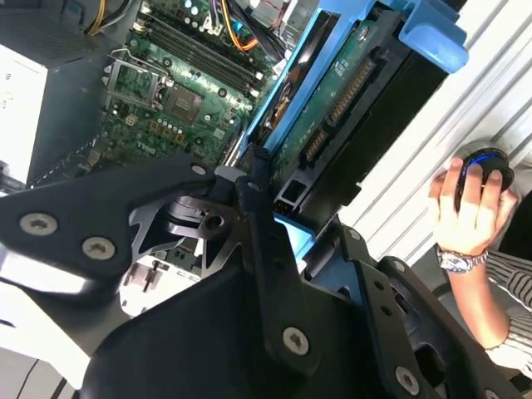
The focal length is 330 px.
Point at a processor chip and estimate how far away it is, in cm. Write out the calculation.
Position in the image: (184, 103)
Opposite edges: (168, 96), (199, 111)
Span in pixels = √((199 − 168)² + (111 − 96)²) = 34 px
Real span ≈ 4.3 cm
Distance = focal length × real span ÷ span in pixels = 330 × 4.3 ÷ 34 = 41.7 cm
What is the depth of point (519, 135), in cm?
44.6
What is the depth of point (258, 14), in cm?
33.0
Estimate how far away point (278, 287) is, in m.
0.075
